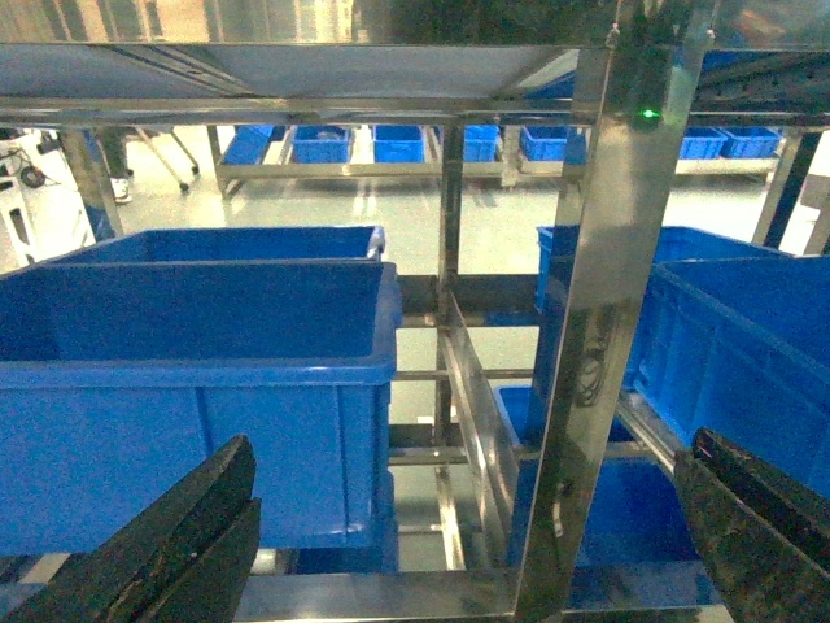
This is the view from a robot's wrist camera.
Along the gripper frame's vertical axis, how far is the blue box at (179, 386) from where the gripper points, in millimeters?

The gripper should go 150 mm down.

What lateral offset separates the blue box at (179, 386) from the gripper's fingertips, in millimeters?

About 177 mm left, I think.

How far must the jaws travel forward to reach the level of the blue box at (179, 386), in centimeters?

Looks like 21.5 cm.

